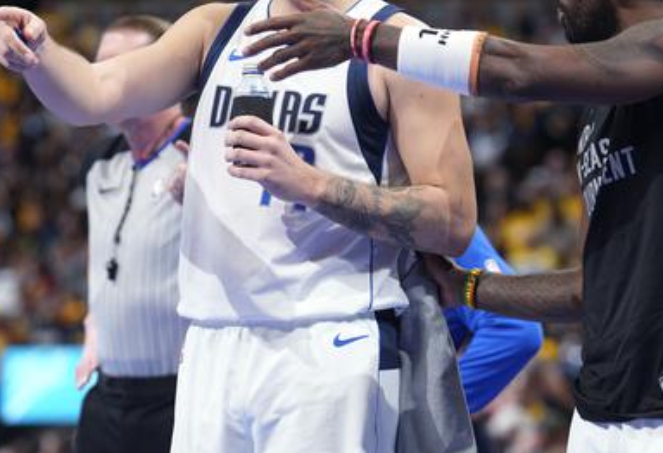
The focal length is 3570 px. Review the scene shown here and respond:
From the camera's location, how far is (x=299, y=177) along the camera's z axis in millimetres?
8726

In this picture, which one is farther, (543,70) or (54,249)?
(54,249)

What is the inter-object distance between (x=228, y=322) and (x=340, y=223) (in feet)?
1.57

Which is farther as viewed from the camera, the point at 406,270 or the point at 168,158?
the point at 168,158

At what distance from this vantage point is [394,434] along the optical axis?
9.24 metres

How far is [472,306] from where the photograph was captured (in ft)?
33.1

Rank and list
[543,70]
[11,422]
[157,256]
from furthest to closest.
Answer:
[11,422], [157,256], [543,70]

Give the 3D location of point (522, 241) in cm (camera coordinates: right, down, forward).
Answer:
(193, 15, 3609)

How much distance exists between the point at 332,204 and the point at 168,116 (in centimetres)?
361

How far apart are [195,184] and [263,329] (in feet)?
1.87

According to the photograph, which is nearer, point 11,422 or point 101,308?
point 101,308

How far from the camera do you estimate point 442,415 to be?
938 cm

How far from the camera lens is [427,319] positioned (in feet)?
31.3

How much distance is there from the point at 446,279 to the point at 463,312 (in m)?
1.10

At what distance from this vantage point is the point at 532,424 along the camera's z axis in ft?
81.8

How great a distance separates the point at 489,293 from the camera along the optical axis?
10048mm

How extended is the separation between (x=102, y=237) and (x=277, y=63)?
377 centimetres

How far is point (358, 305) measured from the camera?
913 cm

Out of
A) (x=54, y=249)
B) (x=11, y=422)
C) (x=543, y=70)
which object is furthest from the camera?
(x=54, y=249)

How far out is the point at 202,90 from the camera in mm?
9708

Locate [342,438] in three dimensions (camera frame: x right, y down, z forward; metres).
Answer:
(0.03, 0.53, 8.95)

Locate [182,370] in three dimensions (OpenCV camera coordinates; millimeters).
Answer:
(-395, 381, 9453)

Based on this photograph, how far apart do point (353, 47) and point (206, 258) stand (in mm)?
1107
